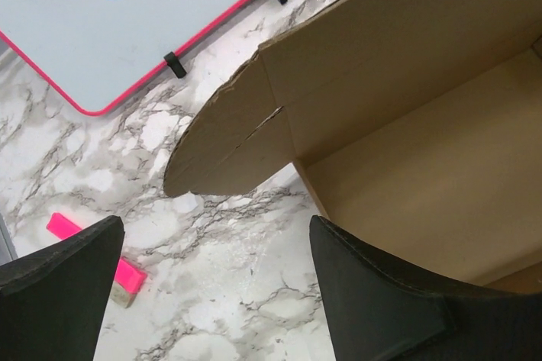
How much approach distance remains between the fingertips and the cardboard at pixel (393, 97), in meters? Roughly is fine. Answer: 0.14
left/right distance from the fingertips to the cardboard
Report lengths in meters. Roughly is fine. Answer: right 0.14
